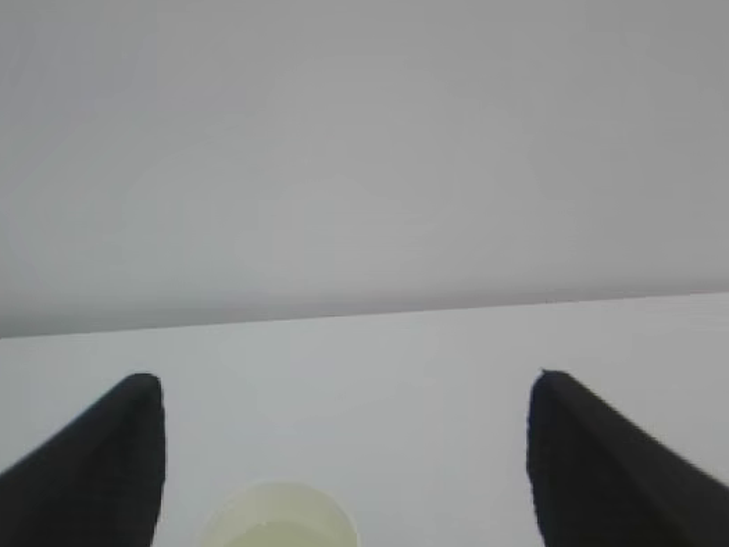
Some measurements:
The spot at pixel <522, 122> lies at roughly 483 millimeters from the camera.
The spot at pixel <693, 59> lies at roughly 472 millimeters from the camera.
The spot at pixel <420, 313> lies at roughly 572 millimeters from the camera.
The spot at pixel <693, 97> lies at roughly 490 millimeters from the camera.
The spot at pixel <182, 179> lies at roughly 473 millimeters from the camera.
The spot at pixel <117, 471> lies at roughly 98 millimeters from the camera.
